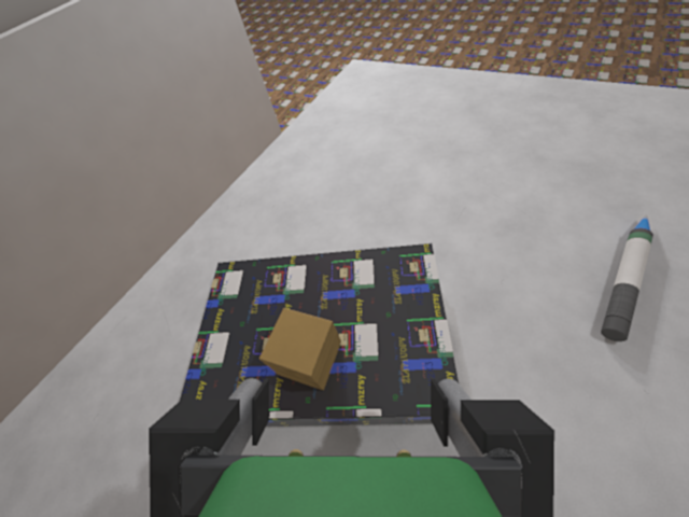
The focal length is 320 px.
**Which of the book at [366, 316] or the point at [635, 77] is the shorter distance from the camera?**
The book at [366, 316]

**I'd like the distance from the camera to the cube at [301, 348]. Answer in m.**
About 0.221 m

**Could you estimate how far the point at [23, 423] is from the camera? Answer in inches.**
About 11.8 in

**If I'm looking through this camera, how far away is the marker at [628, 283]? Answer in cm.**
About 26.9 cm

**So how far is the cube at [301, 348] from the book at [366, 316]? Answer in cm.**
About 7.0 cm

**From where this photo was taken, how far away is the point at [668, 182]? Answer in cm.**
About 34.1 cm

